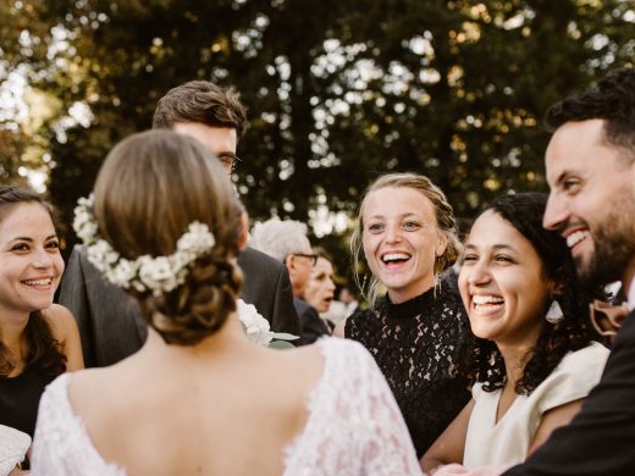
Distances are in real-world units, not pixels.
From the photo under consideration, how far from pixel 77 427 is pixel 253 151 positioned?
15869 mm

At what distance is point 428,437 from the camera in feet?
12.1

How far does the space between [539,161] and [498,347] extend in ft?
49.7

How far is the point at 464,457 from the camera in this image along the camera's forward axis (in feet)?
10.0

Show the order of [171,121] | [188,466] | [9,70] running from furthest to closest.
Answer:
[9,70], [171,121], [188,466]

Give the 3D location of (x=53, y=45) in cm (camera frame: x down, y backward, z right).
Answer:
(-280, -1521, -384)

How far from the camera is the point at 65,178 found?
16.8m

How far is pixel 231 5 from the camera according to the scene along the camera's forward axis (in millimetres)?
17969

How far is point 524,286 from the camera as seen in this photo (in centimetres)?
301

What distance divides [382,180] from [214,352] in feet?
8.29

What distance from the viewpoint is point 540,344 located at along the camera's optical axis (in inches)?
117

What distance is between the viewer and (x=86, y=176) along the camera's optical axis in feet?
55.0

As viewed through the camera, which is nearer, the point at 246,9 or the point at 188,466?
the point at 188,466

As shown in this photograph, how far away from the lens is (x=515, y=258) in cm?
302

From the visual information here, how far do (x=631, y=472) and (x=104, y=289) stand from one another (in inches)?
89.0

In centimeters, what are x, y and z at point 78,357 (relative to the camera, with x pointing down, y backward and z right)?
(43, -374, -86)

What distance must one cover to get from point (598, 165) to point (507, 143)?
15621mm

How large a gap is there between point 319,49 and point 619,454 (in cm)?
1625

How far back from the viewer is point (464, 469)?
2727 millimetres

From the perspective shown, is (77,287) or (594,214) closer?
(594,214)

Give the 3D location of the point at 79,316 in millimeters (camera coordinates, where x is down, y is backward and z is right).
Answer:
(305, -4031, -921)

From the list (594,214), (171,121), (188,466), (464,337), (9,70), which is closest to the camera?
(188,466)

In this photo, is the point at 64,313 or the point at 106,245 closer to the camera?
the point at 106,245
